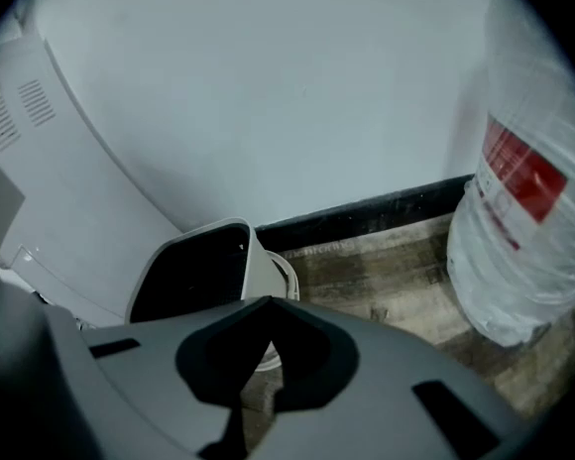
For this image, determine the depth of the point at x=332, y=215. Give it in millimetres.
It's about 286 mm away.

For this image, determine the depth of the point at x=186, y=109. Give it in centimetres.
The camera is 14 cm from the point at x=186, y=109.

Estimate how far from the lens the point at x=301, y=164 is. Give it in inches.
Its depth is about 8 in.

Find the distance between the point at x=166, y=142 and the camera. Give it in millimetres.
It's roughly 172 mm from the lens.

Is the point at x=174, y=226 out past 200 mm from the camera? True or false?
true

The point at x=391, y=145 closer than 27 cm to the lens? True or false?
true

